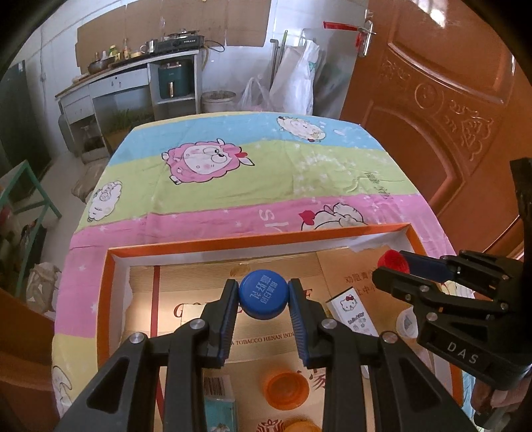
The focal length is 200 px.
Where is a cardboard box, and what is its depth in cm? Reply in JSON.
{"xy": [233, 242], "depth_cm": 15.6}
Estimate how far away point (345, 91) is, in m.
1.009
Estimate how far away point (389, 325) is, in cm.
14.5
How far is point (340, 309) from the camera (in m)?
0.139
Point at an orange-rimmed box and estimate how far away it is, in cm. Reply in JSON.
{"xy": [213, 248], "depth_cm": 15.7}
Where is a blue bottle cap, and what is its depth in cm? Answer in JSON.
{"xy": [263, 294], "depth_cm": 11.1}
